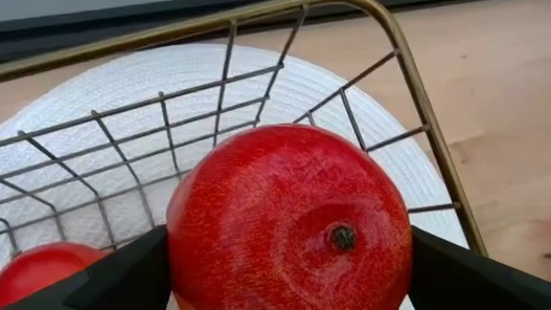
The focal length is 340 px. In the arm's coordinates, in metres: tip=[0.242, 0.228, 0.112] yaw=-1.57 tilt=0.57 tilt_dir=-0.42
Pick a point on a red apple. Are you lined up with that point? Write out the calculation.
Red apple: pixel (289, 245)
Spot straight below the gripper: (284, 244)
Gap right in the picture ≈ -0.010 m
Gap up in the picture ≈ 0.000 m
Picture right, in the arm's axes = (cos(yaw), sin(yaw)) = (cos(-1.57), sin(-1.57)) = (0.001, -1.000)
Picture up, in the arm's axes = (-sin(yaw), cos(yaw)) = (1.000, 0.001)
Move = gap right × picture right + gap up × picture up = -0.010 × (0.001, -1.000) + 0.000 × (1.000, 0.001) = (0.000, 0.010) m
Target = tip + move = (0.242, 0.228) + (0.000, 0.010) = (0.242, 0.238) m
Length of the move = √(0.000² + 0.010²) = 0.010 m
Lined up (within 0.02 m)? 0.010 < 0.02, so yes
